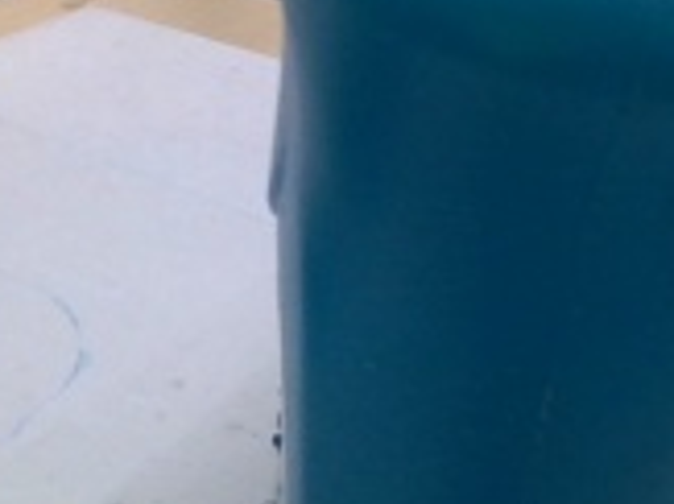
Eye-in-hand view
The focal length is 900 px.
[INFO] the bottle @ (576, 221) camera range: 2.5 inches
[INFO] pixel (357, 101) depth estimate: 2.5 inches
[INFO] pixel (609, 299) camera range: 2.6 inches
[INFO] pixel (146, 398) or pixel (295, 55) in front: pixel (295, 55)
[INFO] pixel (390, 460) camera range: 3.1 inches
[INFO] depth of pixel (184, 357): 10.0 inches
[INFO] measured depth of pixel (295, 35): 2.7 inches
